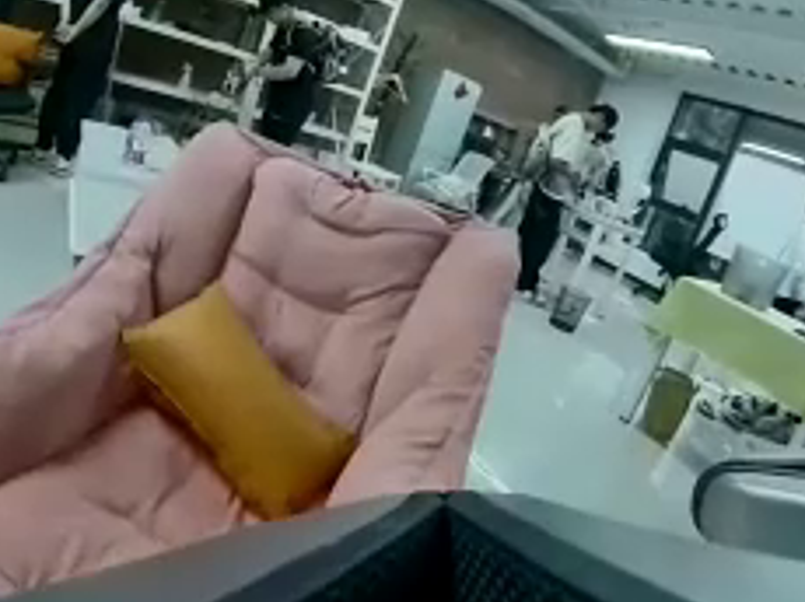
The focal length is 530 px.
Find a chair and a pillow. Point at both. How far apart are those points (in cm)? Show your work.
Chair: at (36, 411), depth ≈ 53.2 cm
Pillow: at (232, 397), depth ≈ 69.1 cm
Gap across the image ≈ 19.9 cm
Depth gap = 69.1 - 53.2 = 15.9 cm
Distance = √(gap across the image² + depth gap²) = √(19.9² + 15.9²) = 25.5 cm
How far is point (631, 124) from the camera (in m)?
5.888
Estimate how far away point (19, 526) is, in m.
0.455
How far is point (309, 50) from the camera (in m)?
3.314
